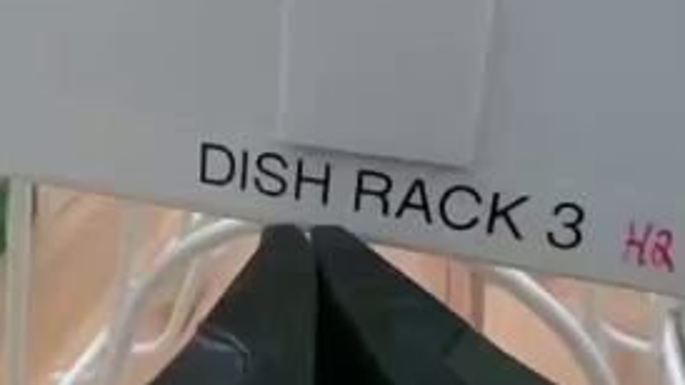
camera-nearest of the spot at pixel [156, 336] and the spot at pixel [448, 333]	the spot at pixel [448, 333]
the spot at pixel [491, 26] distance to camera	4.3 inches
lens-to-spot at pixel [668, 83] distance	4.4 inches
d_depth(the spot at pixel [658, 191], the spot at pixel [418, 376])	1.8 inches
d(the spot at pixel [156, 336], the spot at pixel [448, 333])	12.0 inches
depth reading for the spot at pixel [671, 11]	4.3 inches
